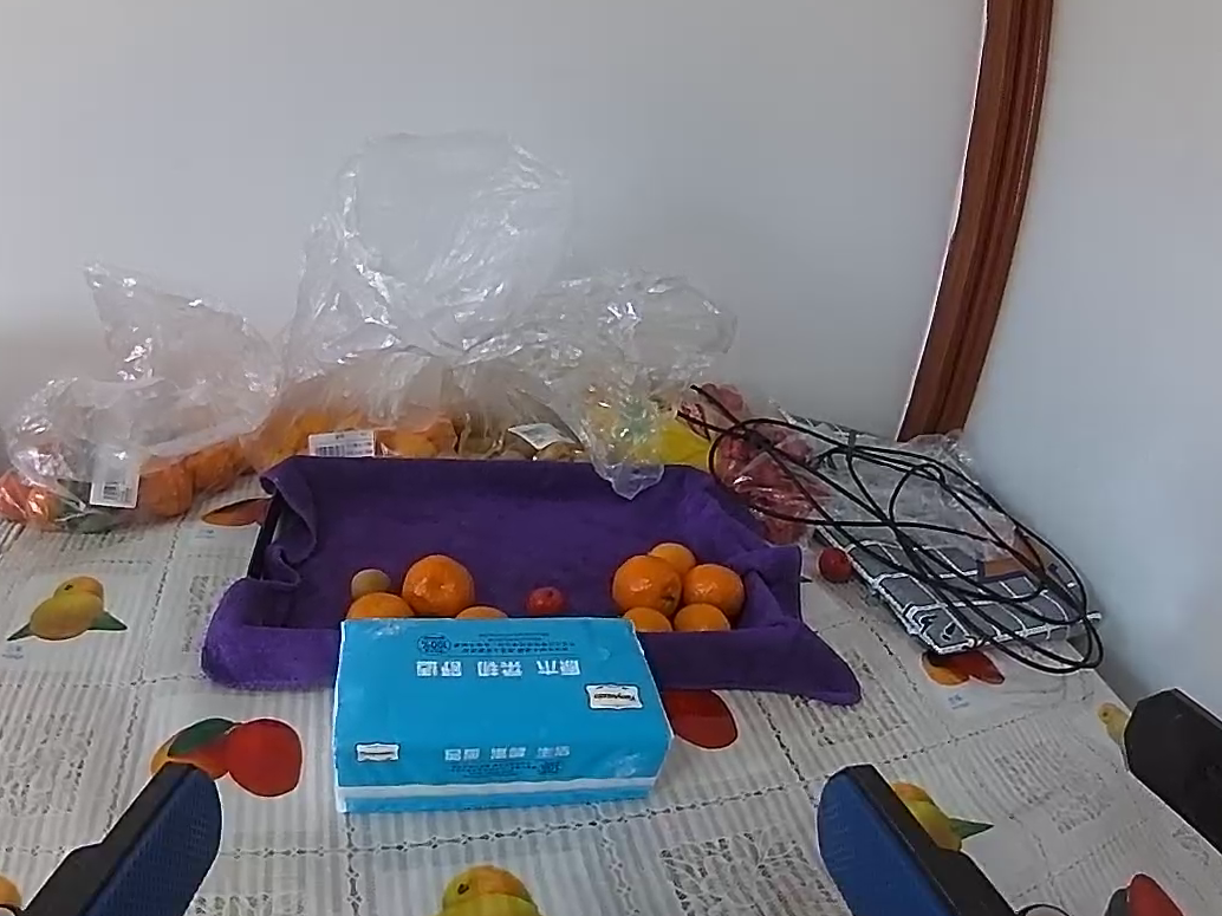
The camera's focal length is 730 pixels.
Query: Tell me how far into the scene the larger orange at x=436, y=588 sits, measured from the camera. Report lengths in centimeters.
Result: About 43.0 centimeters.
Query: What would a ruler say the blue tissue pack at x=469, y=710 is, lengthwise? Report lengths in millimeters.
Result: About 153 millimeters.
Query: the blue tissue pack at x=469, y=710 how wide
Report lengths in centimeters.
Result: About 9.3 centimeters.
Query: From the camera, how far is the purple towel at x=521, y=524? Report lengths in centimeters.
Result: About 55.1 centimeters.
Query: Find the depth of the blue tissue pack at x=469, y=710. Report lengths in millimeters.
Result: About 324 millimeters.
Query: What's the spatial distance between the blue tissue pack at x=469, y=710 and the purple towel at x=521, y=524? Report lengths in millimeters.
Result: About 248 millimeters.
